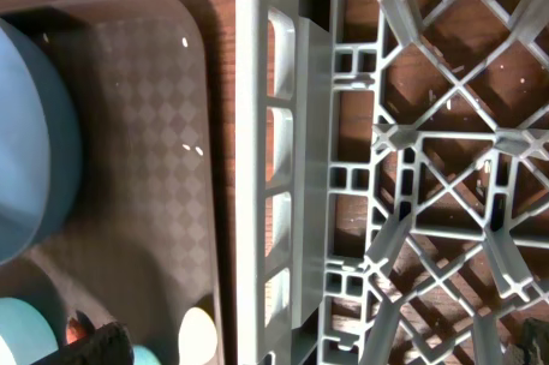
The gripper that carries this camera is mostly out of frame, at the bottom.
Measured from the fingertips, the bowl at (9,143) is 372mm away.
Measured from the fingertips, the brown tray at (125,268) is 279mm away.
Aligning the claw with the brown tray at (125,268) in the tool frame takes 160mm left and 106mm down.
